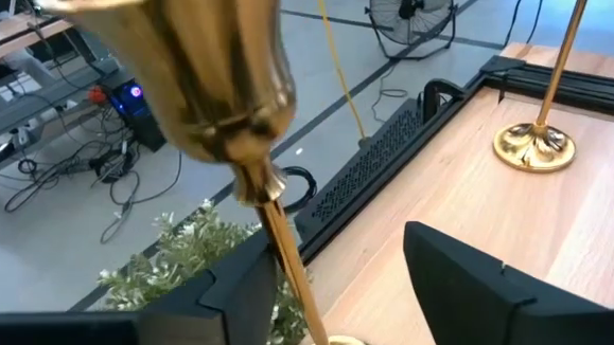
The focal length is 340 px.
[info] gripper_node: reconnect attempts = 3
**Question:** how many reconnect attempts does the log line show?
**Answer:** 3

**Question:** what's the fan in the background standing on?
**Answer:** the grey floor

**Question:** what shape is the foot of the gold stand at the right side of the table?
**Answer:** round, with a petal-like pattern

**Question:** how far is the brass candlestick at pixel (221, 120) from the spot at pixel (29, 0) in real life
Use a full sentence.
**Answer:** Measured in 3D, the distance from the spot at pixel (29, 0) to the brass candlestick at pixel (221, 120) is 284.2 cm.

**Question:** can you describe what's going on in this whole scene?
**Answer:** a black gripper is near a tall, shiny gold-coloured stand with a flared top, over a light wood table. another gold base and stem stands further back on the table, and there's a leafy plant with small pale flowers by the table edge. behind that is a grey floor with a fan, loose cables and some electronic equipment.

